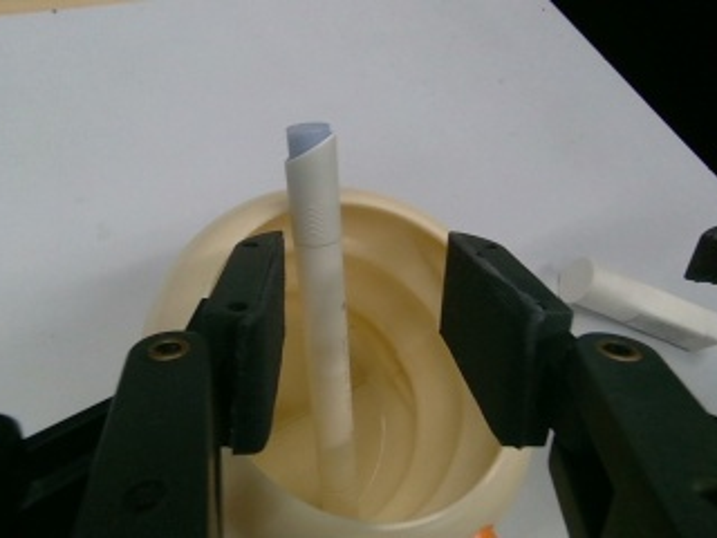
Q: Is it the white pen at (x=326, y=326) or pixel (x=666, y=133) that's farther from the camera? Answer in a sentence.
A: Measured from the camera, the farther of the white pen at (x=326, y=326) and pixel (x=666, y=133) is pixel (x=666, y=133).
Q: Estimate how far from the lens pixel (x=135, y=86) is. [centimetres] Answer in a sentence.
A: Seen from the camera, pixel (x=135, y=86) lies at a depth of 24.5 cm.
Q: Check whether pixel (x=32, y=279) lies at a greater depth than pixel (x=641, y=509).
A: yes
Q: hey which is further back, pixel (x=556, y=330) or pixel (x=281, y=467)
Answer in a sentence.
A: Checking pixel (x=556, y=330) against pixel (x=281, y=467), the farther from the camera turns out to be pixel (x=281, y=467).
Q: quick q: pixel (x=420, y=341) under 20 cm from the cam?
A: yes
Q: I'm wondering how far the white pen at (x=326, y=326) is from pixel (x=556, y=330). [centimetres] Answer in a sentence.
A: Taking depth into account, pixel (x=556, y=330) and the white pen at (x=326, y=326) are 5.2 cm apart.
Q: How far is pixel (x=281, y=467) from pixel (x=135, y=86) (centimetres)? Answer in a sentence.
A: A straight line from pixel (x=281, y=467) to pixel (x=135, y=86) would be 20.1 cm long.
